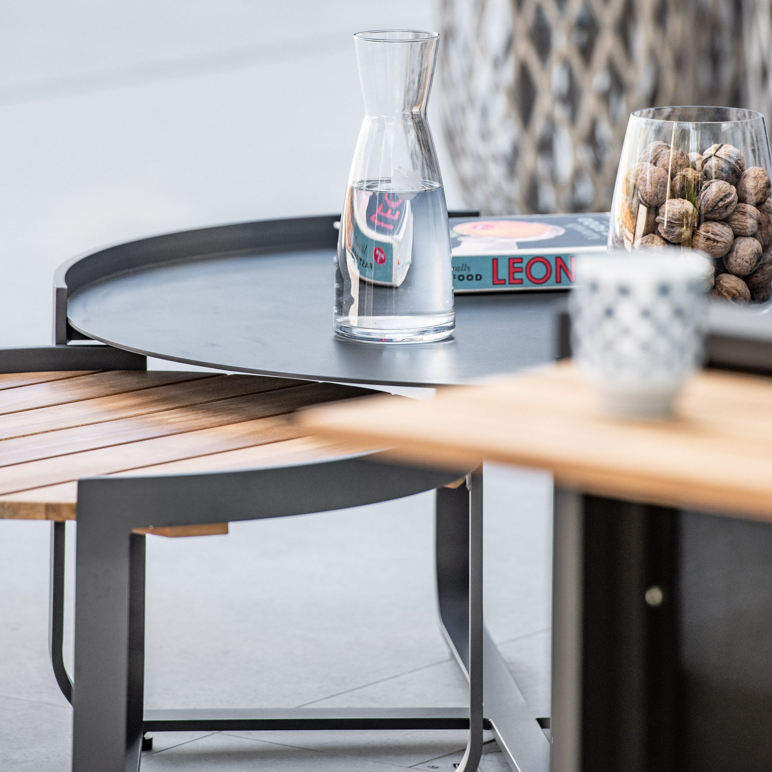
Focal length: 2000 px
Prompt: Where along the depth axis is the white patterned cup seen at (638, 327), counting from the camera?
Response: About 3.8 feet.

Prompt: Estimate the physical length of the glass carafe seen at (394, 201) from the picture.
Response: Best guess, 0.8 feet.

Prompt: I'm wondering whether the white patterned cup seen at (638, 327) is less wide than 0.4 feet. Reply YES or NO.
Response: YES

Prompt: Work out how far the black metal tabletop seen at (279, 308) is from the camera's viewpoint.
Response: Approximately 5.7 feet.

